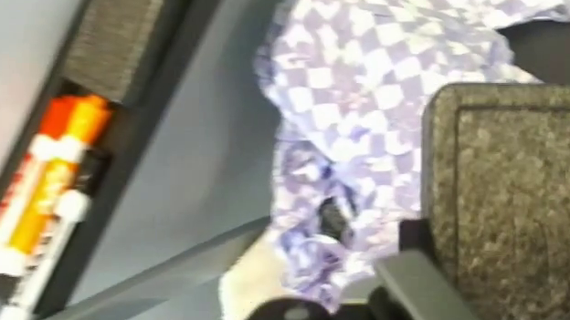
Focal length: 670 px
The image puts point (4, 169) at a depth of 465 millimetres.
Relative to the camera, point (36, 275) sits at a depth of 440 millimetres.
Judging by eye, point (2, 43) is 419 millimetres from the camera.
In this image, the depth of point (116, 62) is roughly 413 millimetres.
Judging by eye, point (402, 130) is 392 millimetres from the camera.
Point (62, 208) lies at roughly 433 millimetres from the camera.
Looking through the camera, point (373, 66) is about 409 millimetres away.
